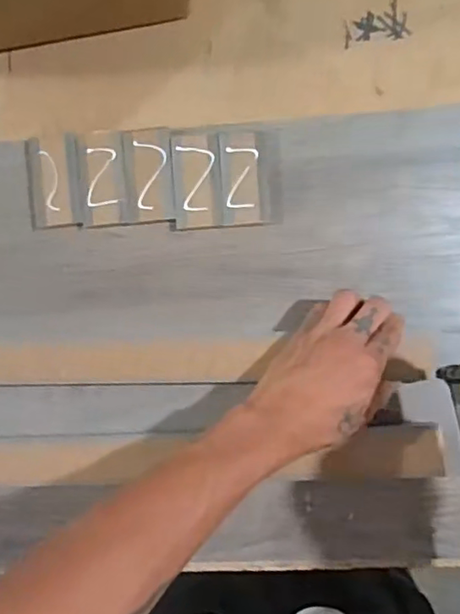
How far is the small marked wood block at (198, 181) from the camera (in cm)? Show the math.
Edge pixels: (193, 133), (197, 229)
Real size ≈ 8.1 cm
Apparent size = sqrt((197 - 193)^2 + (229 - 133)^2) = 96 px
Focal length ≈ 570 px
Depth = focal length * real size / apparent size = 570 * 8.1 / 96 = 48.1 cm
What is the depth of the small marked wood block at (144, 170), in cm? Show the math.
Edge pixels: (144, 129), (151, 222)
Real size ≈ 7.8 cm
Apparent size = sqrt((151 - 144)^2 + (222 - 129)^2) = 93 px
Depth = focal length * real size / apparent size = 570 * 7.8 / 93 = 47.8 cm
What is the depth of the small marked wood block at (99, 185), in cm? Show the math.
Edge pixels: (99, 133), (105, 226)
Real size ≈ 8.0 cm
Apparent size = sqrt((105 - 99)^2 + (226 - 133)^2) = 93 px
Depth = focal length * real size / apparent size = 570 * 8.0 / 93 = 49.0 cm
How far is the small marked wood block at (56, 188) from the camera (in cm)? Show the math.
Edge pixels: (49, 137), (57, 228)
Real size ≈ 7.8 cm
Apparent size = sqrt((57 - 49)^2 + (228 - 137)^2) = 91 px
Depth = focal length * real size / apparent size = 570 * 7.8 / 91 = 48.9 cm
